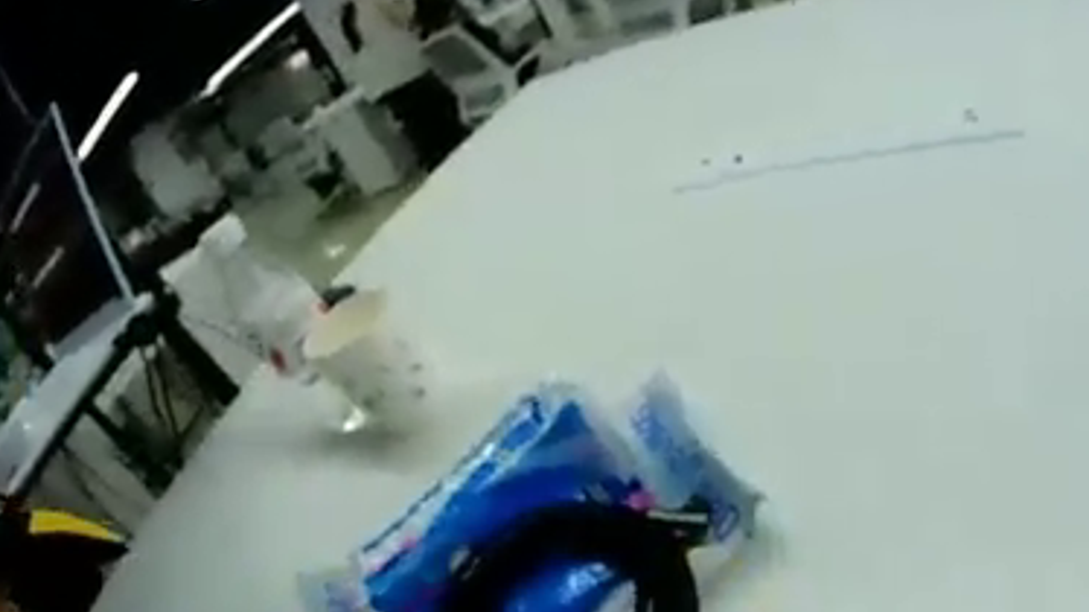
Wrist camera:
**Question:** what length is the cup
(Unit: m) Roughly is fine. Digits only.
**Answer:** 0.09

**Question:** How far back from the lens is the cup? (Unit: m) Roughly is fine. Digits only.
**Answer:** 0.35

